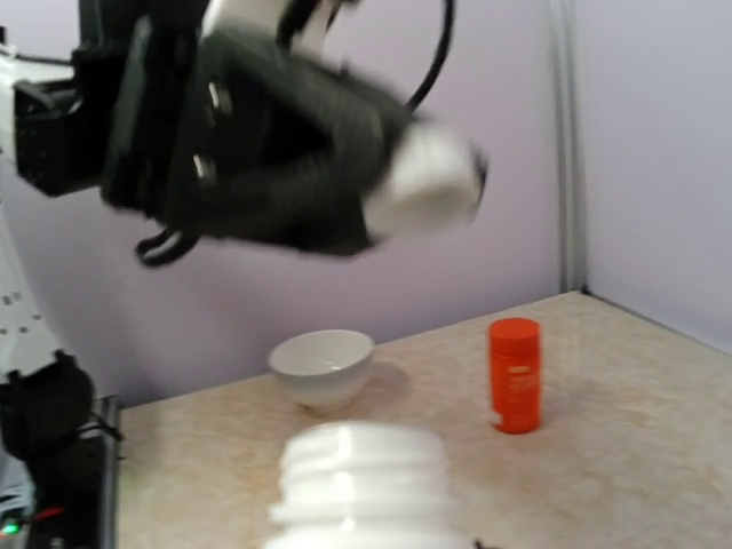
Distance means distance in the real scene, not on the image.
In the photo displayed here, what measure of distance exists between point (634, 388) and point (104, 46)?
60.6 cm

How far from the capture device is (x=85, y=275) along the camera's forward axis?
701 millimetres

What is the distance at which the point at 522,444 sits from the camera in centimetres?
54.9

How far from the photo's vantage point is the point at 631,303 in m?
0.852

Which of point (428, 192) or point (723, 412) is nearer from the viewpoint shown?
point (428, 192)

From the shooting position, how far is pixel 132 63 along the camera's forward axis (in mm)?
173

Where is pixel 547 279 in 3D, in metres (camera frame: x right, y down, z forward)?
(0.317, 0.008, 0.965)

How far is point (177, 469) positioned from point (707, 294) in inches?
26.95

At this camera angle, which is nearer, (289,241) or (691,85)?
(289,241)

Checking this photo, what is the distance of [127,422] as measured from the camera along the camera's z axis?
0.673 meters

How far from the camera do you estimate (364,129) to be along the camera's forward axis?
5.21 inches

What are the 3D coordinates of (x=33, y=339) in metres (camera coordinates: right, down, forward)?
(-0.281, 0.055, 0.461)

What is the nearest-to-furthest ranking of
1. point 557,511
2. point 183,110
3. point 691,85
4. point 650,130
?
point 183,110
point 557,511
point 691,85
point 650,130

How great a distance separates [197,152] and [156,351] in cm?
64.7

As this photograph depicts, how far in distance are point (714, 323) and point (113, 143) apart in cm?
76.8

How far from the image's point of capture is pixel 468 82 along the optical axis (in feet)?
2.694

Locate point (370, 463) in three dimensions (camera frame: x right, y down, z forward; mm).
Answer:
(1, 25, 74)

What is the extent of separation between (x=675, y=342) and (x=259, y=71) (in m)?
0.711

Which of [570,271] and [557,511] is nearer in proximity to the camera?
[557,511]

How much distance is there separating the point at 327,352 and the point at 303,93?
57.3 centimetres

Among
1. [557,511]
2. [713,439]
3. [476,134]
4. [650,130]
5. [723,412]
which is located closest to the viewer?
[557,511]

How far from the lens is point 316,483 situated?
74 mm

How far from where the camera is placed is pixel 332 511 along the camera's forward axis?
7.3 centimetres
